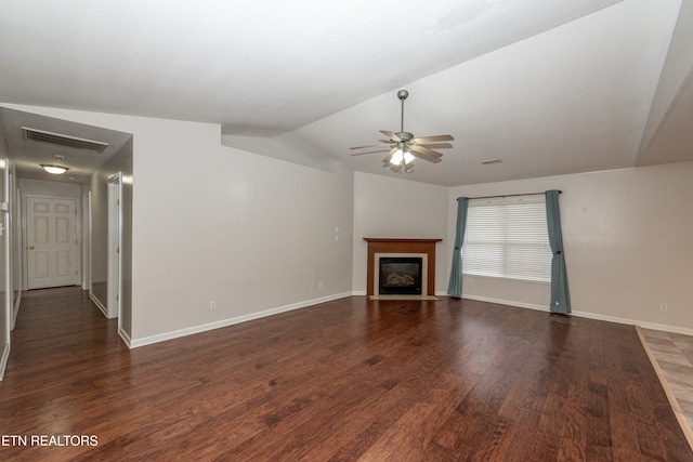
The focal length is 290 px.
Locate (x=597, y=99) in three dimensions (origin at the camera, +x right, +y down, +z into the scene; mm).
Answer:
(2477, -1306, 2893)

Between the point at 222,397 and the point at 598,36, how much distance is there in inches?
161

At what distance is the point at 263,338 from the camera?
370cm

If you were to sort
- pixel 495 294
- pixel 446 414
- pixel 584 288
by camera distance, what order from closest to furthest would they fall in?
pixel 446 414, pixel 584 288, pixel 495 294

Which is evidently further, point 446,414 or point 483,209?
point 483,209

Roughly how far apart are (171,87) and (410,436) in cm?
338

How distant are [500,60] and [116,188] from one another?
5197 mm

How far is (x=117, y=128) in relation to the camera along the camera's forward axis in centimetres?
322

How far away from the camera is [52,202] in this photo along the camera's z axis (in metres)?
6.46

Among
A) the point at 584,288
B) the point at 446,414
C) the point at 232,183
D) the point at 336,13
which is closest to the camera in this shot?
the point at 336,13

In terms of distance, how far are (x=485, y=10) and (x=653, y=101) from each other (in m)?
2.22

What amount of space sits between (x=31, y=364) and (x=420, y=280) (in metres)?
5.80

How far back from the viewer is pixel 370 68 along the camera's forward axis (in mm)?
2477

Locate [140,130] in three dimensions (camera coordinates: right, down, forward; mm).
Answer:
(-2364, -1154, 3354)

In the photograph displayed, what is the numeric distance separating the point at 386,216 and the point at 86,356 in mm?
5181

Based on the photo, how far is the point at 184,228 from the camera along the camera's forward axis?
12.1ft

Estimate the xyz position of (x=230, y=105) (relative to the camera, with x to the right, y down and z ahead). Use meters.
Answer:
(-1.27, -1.37, 3.18)

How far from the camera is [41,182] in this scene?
635 cm

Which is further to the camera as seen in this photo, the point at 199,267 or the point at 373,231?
the point at 373,231

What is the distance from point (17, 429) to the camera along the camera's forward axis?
1.99 m

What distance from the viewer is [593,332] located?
13.8ft

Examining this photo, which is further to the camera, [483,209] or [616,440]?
[483,209]

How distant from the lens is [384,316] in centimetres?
478
